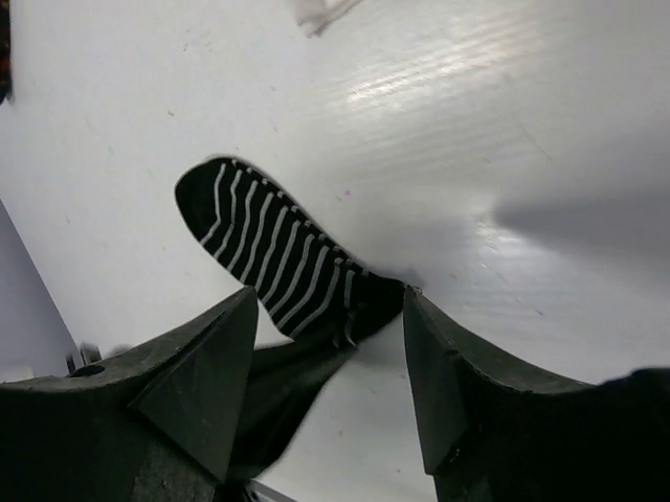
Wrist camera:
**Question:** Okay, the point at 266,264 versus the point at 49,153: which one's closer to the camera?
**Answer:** Going with the point at 266,264.

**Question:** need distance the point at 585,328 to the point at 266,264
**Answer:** I'd say 17.5 cm.

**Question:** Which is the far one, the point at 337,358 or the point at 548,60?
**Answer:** The point at 337,358 lies farther out.

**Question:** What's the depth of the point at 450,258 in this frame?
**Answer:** Close to 18.9 cm.

